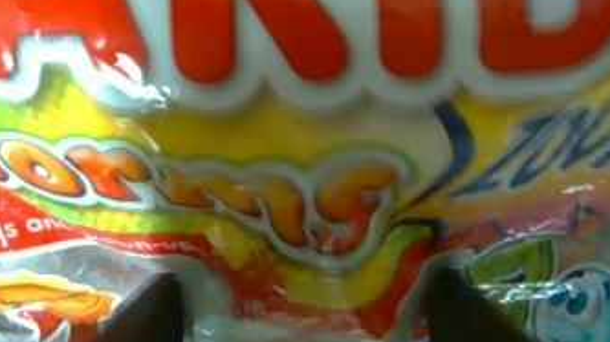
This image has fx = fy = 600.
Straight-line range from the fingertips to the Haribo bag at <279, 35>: 56 mm.
